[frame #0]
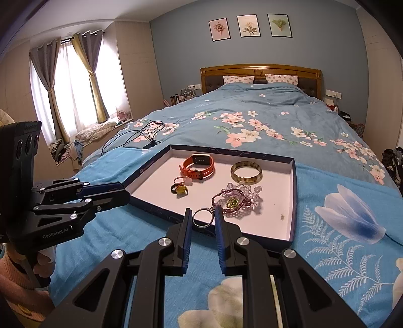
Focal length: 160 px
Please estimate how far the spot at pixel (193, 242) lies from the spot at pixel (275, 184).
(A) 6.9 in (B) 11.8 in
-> A
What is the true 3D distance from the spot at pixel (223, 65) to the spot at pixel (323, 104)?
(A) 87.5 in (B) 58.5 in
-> B
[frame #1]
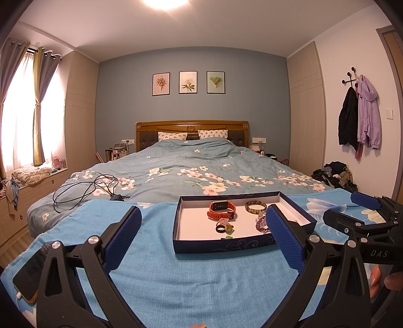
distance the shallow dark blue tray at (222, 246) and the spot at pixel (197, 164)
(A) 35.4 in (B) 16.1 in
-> A
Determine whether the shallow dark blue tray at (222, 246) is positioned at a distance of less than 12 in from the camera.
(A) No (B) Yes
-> B
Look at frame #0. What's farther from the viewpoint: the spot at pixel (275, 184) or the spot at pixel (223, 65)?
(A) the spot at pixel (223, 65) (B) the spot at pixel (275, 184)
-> A
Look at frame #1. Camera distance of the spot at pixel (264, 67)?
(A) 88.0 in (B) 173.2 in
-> A
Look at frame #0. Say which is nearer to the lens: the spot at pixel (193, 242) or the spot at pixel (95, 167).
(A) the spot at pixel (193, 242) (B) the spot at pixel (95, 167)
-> A
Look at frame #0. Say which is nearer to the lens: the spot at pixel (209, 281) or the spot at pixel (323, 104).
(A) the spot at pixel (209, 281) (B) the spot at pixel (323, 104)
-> A
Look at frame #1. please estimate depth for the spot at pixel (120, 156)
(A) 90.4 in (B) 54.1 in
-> A
